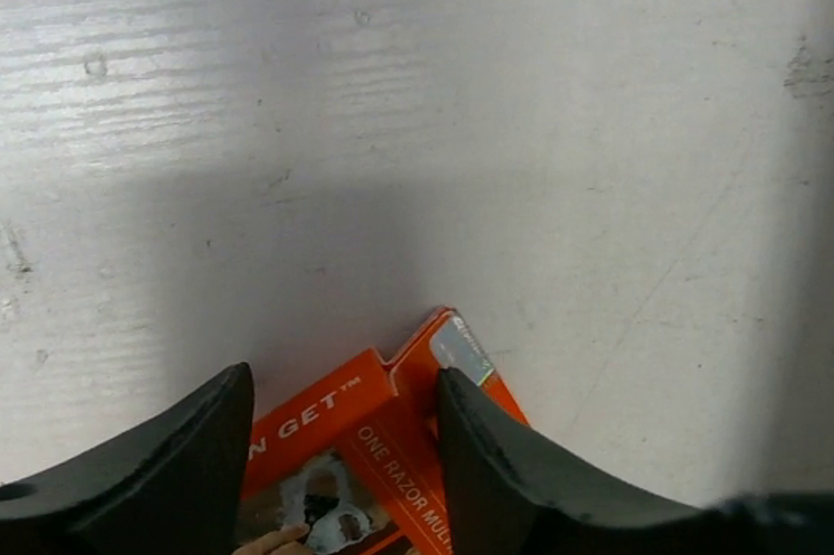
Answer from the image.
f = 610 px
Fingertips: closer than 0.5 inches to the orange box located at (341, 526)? no
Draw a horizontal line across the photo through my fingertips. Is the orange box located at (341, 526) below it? yes
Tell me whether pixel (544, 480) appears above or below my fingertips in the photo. below
